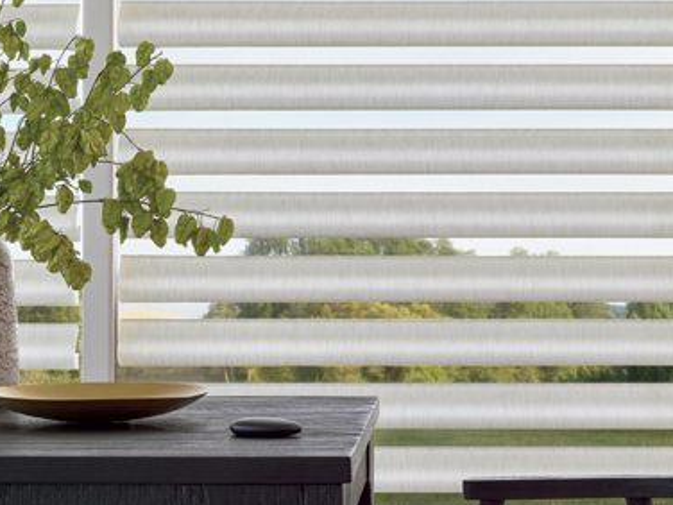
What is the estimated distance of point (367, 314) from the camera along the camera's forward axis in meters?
3.00

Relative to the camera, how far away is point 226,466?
1391 mm

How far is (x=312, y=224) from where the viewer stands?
2.98m

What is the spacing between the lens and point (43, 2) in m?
3.04

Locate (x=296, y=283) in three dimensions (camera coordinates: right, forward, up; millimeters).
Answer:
(-83, 2984, -66)

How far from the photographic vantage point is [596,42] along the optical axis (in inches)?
116

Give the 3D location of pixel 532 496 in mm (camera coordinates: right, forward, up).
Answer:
(310, 2212, -386)

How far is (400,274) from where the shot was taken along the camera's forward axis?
297cm

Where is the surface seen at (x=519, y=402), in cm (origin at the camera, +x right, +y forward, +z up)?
(39, 296, -32)

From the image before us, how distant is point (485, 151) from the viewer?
295 cm

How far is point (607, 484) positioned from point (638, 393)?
716mm

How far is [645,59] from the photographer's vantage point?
297 cm

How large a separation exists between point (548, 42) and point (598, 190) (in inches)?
13.0

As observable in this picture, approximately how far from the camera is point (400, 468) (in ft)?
9.67

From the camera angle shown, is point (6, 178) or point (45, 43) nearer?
point (6, 178)

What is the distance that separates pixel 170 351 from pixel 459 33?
0.91m

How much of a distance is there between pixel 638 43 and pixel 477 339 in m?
0.71

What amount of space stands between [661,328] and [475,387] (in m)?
0.41

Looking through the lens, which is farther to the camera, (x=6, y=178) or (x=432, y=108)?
(x=432, y=108)

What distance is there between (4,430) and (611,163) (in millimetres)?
1620
